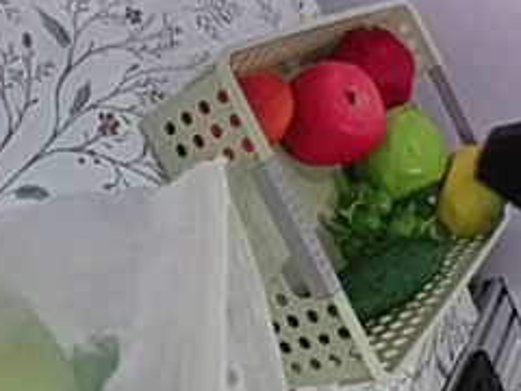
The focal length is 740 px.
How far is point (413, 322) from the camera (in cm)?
46.7
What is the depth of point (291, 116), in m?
0.482
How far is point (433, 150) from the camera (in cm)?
54.2
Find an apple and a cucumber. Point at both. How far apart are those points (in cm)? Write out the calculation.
Apple: at (337, 129), depth ≈ 49.4 cm
Cucumber: at (389, 276), depth ≈ 48.9 cm
Gap across the image ≈ 10.6 cm
Depth gap = 49.4 − 48.9 = 0.5 cm
Straight-line distance = √(gap across the image² + depth gap²) = √(10.6² + 0.5²) = 10.6 cm
